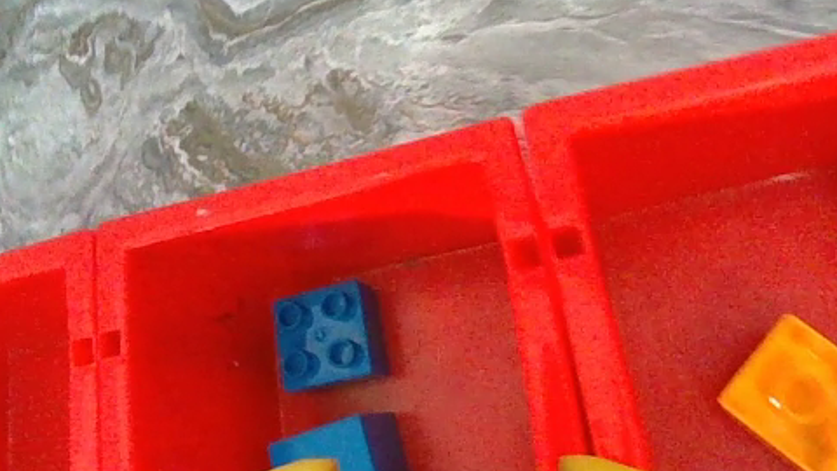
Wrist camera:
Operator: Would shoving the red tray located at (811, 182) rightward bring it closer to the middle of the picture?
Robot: No.
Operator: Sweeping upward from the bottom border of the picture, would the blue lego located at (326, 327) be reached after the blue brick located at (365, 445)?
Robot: Yes.
